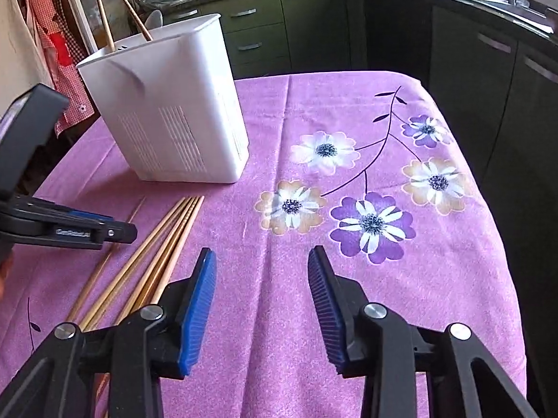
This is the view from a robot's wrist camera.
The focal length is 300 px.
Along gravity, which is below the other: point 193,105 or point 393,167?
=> point 393,167
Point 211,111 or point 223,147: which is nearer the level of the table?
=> point 223,147
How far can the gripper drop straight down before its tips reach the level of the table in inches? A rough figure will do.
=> approx. 3 inches
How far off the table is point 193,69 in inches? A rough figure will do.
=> approx. 5 inches
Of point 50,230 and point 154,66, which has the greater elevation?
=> point 154,66
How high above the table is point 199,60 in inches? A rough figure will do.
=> approx. 5 inches
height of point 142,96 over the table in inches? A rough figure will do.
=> approx. 4 inches
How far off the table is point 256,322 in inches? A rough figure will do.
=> approx. 0 inches
